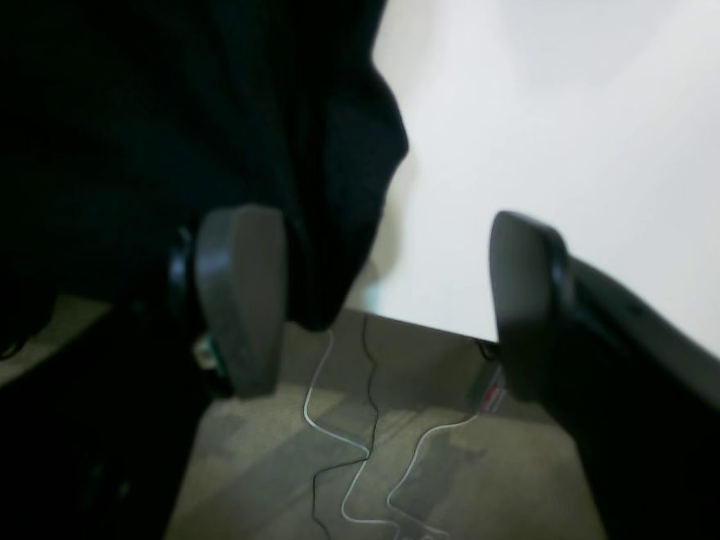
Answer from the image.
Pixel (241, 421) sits 41.1 inches from the camera.
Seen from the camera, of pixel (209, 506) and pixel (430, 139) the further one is pixel (209, 506).
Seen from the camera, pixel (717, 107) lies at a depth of 6.4 inches.
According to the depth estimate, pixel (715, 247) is 7.3 inches from the camera.
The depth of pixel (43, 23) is 4.9 inches.
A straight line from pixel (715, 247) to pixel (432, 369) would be 37.4 inches long.
